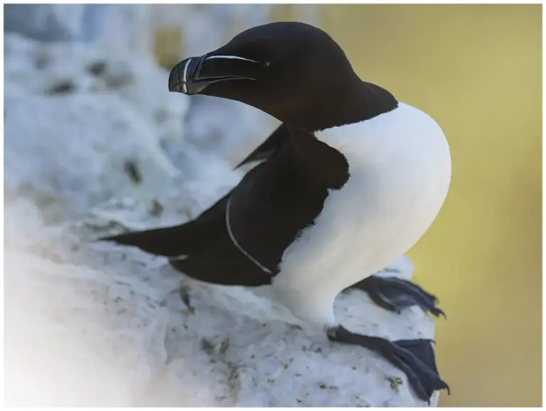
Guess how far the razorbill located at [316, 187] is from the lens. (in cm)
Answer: roughly 46.9 centimetres
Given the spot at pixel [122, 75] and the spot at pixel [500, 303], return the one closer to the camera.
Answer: the spot at pixel [500, 303]
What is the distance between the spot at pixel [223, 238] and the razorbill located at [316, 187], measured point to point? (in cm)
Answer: roughly 9.1 centimetres
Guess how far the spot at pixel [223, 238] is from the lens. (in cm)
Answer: roughly 52.5 centimetres
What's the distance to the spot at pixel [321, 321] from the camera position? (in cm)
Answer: roughly 54.2 centimetres
